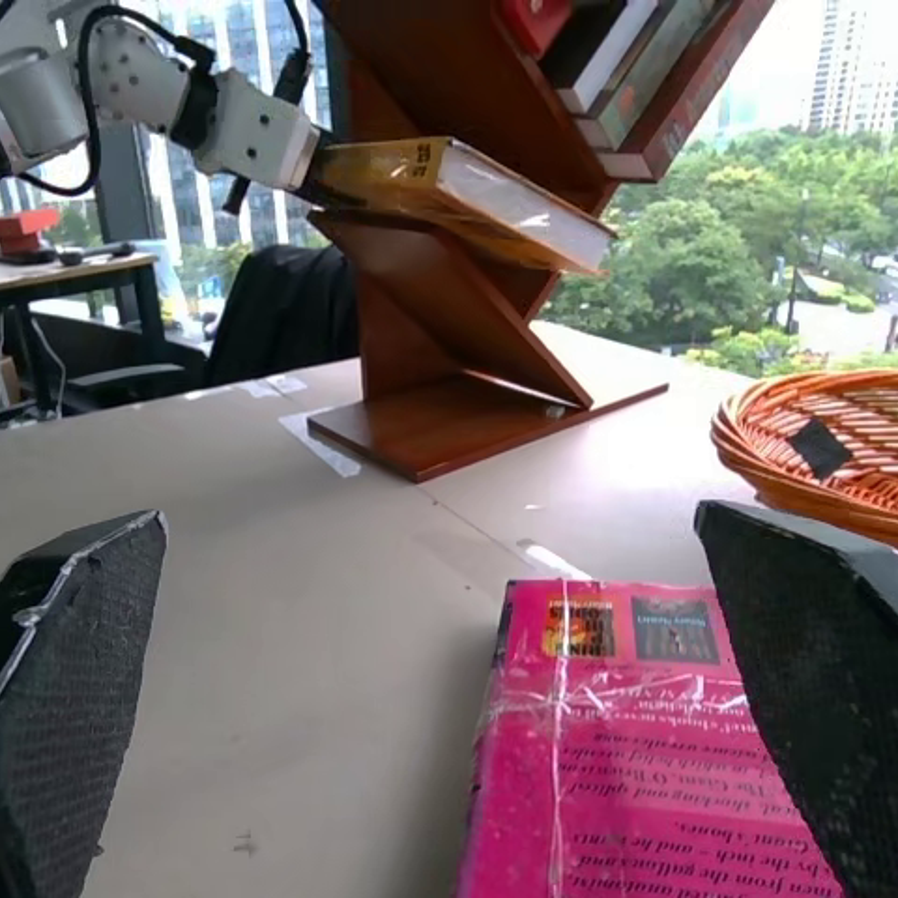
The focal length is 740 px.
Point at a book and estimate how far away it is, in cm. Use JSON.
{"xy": [468, 188], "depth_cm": 43.0}
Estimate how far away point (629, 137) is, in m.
0.56
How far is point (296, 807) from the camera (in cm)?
27.2
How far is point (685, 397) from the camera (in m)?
0.69
